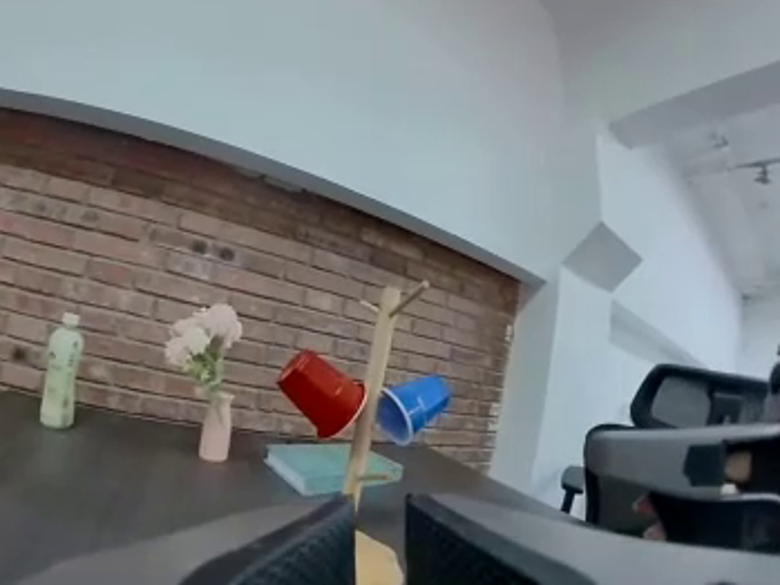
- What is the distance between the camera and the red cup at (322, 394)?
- around 32.6 cm
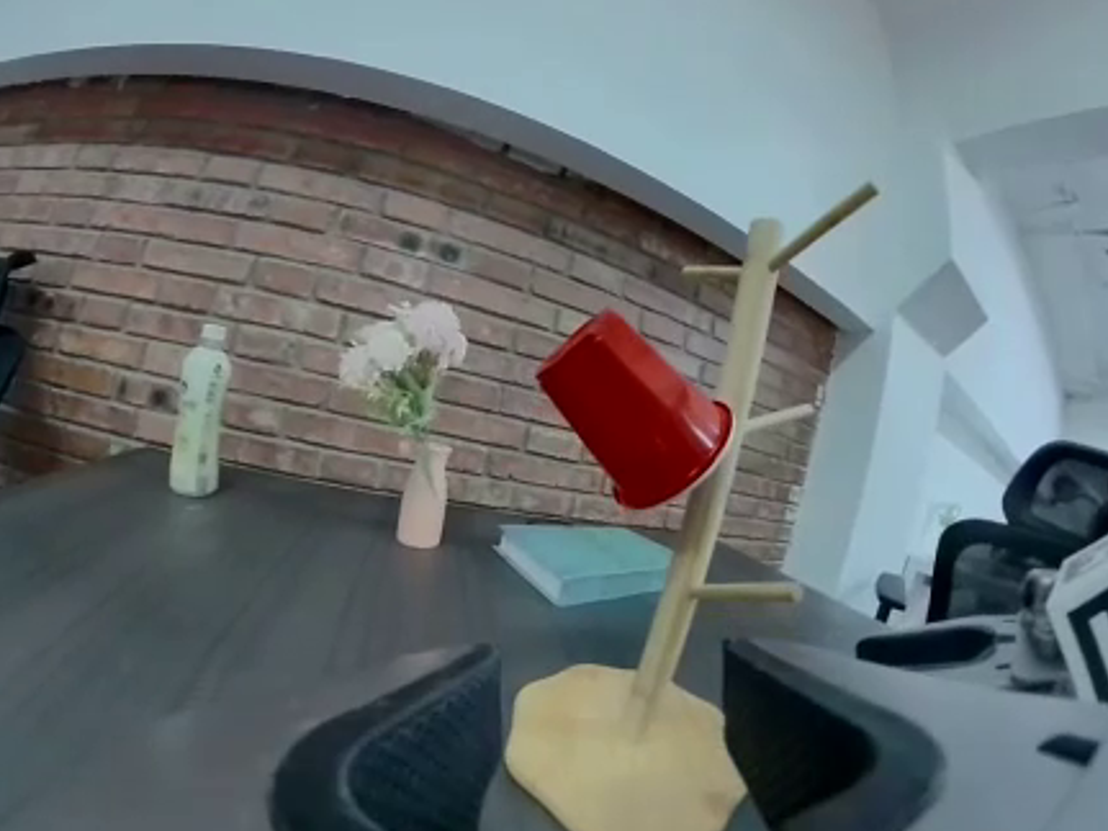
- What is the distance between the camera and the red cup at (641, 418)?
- around 16.0 cm
